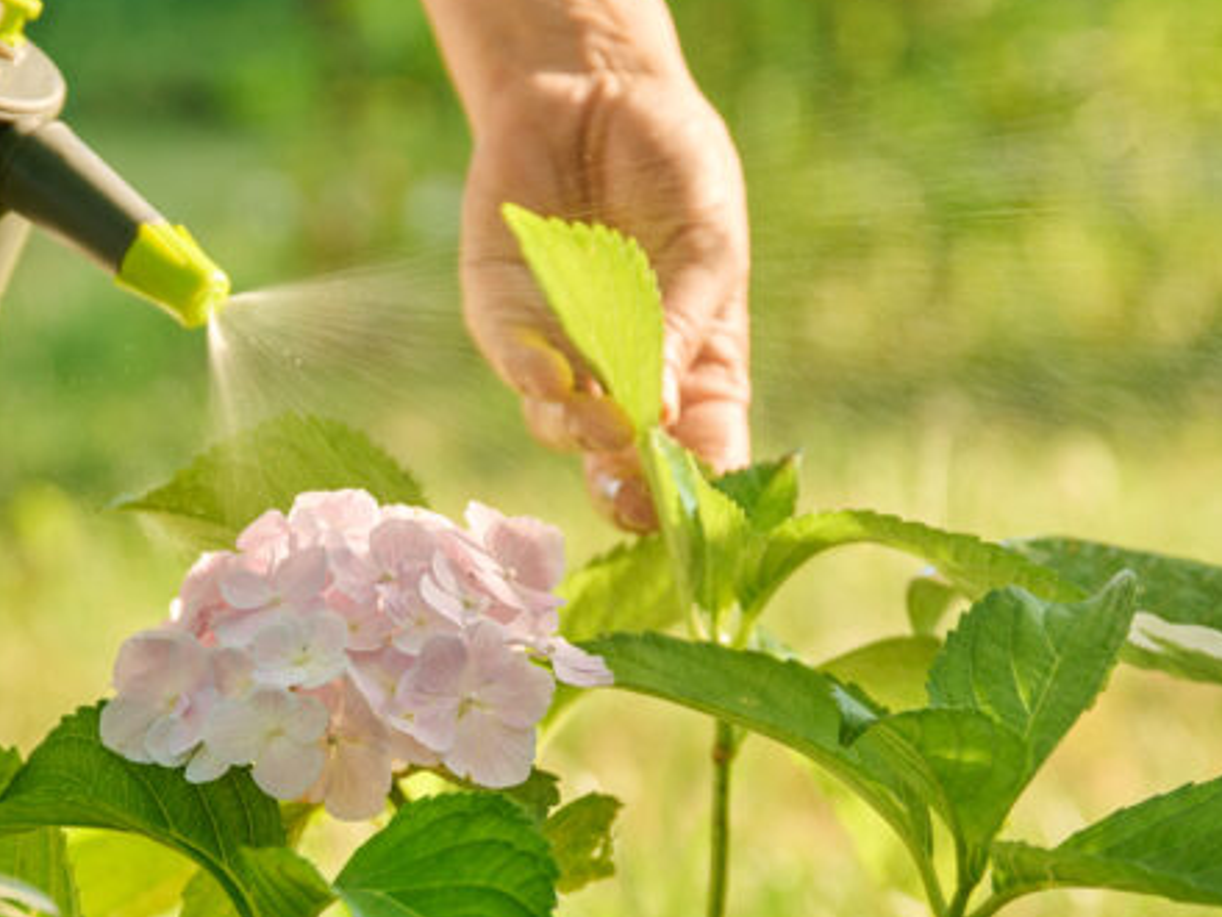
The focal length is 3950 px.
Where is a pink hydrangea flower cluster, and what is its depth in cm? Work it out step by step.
Location: (354, 657)
Endpoints: (109, 701), (559, 615)
Size in pixels = √((559 - 109)² + (701 - 615)²) = 458 px
Real size ≈ 9.5 cm
Depth = focal length · real size / size in pixels = 3950 · 9.5 / 458 = 81.9 cm
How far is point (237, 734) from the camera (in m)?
0.81
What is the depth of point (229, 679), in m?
0.82
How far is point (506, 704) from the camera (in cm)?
82.5
